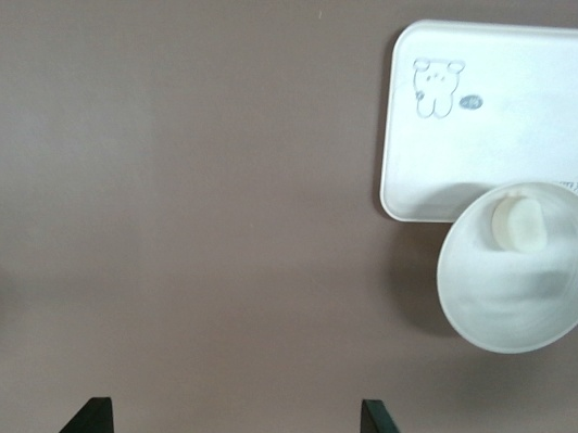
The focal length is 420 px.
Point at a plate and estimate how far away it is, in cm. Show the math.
Position in the image: (520, 294)
Edge pixels: (522, 182), (522, 352)
Size in the image = 352 − 182 = 170 px
True size ≈ 21.2 cm
Depth = focal length × true size / size in the image = 420 × 21.2 / 170 = 52.4 cm
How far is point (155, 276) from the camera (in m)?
0.515
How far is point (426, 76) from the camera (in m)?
0.481
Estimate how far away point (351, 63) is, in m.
0.475
